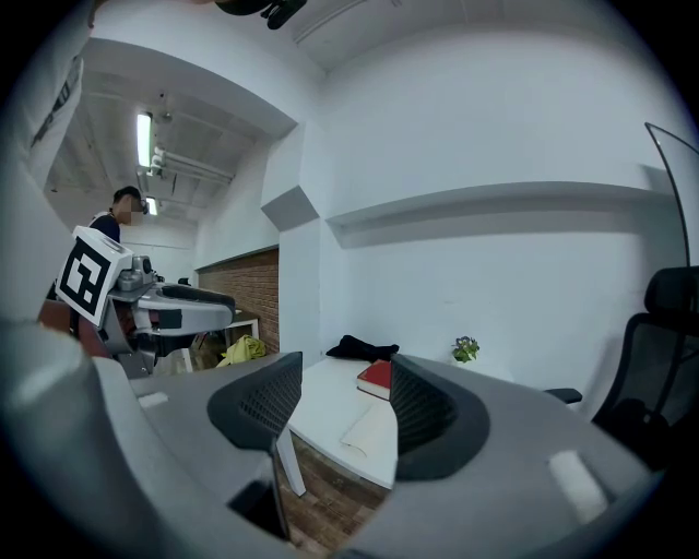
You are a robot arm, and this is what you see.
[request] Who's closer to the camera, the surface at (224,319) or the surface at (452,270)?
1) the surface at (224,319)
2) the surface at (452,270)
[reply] 1
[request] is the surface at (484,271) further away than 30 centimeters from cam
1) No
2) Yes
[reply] 2
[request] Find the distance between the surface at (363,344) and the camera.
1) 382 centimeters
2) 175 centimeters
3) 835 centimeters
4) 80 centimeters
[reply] 4
